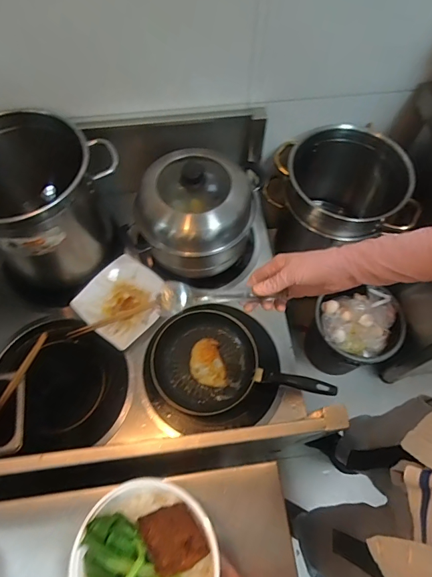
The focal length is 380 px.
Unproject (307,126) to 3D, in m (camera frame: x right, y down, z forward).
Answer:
(0.249, -0.439, 1.034)

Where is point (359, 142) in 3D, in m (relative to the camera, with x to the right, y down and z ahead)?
(0.394, -0.401, 1.050)

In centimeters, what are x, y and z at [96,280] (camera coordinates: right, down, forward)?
(-31.1, -2.2, 99.7)

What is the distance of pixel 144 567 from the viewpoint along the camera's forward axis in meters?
0.41

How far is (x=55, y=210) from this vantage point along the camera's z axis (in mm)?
845

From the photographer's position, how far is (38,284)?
1.00 meters

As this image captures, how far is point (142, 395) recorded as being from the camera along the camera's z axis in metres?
0.89

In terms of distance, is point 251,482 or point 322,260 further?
point 251,482

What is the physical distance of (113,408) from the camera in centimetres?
90.3

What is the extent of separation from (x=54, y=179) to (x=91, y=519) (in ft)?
2.70

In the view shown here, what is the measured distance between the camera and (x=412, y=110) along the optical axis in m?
0.93

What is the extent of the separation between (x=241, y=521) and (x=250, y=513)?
0.02m

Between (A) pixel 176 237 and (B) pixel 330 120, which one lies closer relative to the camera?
(A) pixel 176 237

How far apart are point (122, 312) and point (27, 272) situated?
265mm

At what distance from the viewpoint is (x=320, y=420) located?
0.62 m

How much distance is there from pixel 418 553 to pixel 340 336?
855mm

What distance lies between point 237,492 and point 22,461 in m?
0.34

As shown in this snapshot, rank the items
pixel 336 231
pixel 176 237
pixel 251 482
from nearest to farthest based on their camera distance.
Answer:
pixel 251 482, pixel 176 237, pixel 336 231

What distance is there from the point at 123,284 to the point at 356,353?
2.327 feet

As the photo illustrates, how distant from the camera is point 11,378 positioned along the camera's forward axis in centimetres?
82.8

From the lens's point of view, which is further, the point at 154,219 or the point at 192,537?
the point at 154,219

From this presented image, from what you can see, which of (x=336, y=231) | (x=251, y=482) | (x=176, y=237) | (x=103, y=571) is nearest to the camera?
(x=103, y=571)

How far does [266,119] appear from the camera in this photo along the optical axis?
3.159 ft
